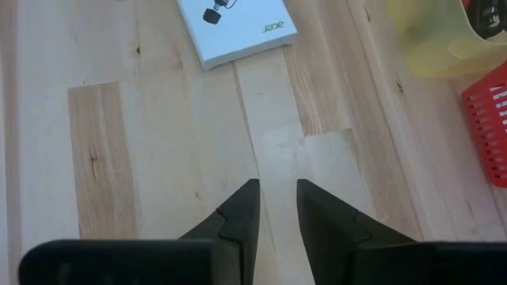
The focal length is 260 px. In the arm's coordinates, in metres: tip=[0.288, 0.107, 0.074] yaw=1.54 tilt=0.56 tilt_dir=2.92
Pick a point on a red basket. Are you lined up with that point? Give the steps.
Red basket: pixel (485, 97)
Going straight down, the gripper lands at: (253, 190)
Gap right in the image ≈ 0.186 m
Gap up in the image ≈ 0.076 m
Image right, in the arm's axes = (cos(yaw), sin(yaw)) = (cos(1.54), sin(1.54)) = (0.031, 1.000)
Image up, in the arm's axes = (-sin(yaw), cos(yaw)) = (-1.000, 0.031)
Move = gap right × image right + gap up × image up = 0.186 × (0.031, 1.000) + 0.076 × (-1.000, 0.031) = (-0.070, 0.188) m
Target = tip + move = (0.288, 0.107) + (-0.070, 0.188) = (0.218, 0.295) m
Distance to move = √((-0.070)² + 0.188²) = 0.201 m
Lined up (within 0.02 m)? 0.201 ≥ 0.02, so no
